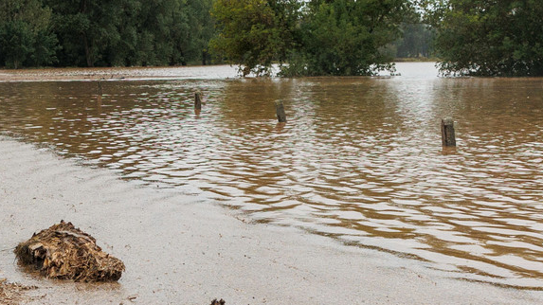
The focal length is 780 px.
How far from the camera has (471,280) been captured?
6.30m

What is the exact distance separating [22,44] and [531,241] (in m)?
68.8

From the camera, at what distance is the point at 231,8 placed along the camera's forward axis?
5279 centimetres

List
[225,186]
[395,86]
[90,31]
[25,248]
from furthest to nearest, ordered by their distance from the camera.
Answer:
[90,31], [395,86], [225,186], [25,248]

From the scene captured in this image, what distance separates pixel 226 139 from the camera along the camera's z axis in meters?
16.8

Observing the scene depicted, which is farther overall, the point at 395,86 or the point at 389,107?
the point at 395,86

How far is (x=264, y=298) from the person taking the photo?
5796mm

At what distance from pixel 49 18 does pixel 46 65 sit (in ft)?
15.5

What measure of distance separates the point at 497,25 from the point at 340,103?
79.1ft

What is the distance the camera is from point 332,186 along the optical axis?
10822 millimetres

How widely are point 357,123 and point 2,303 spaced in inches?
625

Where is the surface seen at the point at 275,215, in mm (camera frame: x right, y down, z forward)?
(38, 725, 8901)

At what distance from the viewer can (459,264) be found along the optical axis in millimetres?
6792

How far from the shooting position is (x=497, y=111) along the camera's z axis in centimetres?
2422

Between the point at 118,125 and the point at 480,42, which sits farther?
the point at 480,42

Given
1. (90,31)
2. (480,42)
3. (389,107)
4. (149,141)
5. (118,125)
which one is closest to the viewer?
(149,141)

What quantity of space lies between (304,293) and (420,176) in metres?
6.10

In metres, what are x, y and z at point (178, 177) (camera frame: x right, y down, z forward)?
(-1.40, 0.38, 11.59)

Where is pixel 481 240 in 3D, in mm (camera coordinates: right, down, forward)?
(2045, 859, 7691)

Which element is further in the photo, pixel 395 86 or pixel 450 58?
pixel 450 58

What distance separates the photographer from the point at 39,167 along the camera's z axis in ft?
40.8

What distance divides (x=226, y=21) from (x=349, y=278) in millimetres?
48936

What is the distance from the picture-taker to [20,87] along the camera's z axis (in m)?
42.5
